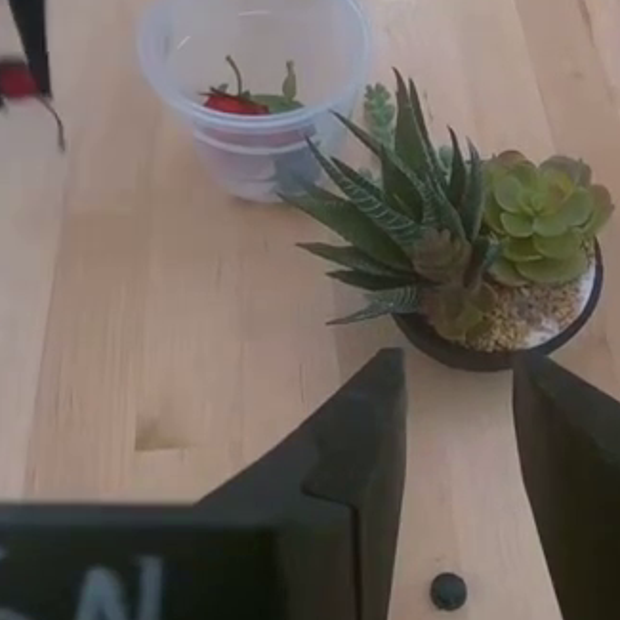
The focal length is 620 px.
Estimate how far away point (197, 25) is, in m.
0.318
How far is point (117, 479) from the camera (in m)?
0.270
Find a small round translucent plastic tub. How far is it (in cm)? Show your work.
Pixel: (260, 12)
Opposite edges: (186, 121), (360, 7)
Span in the image = sqrt((360 - 186)^2 + (121 - 7)^2) = 208 px
Actual span ≈ 10.2 cm
Depth = focal length * actual span / span in the image = 620 * 10.2 / 208 = 30.4 cm
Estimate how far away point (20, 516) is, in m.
0.034
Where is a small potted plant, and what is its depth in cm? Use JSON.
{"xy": [472, 256], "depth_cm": 23.6}
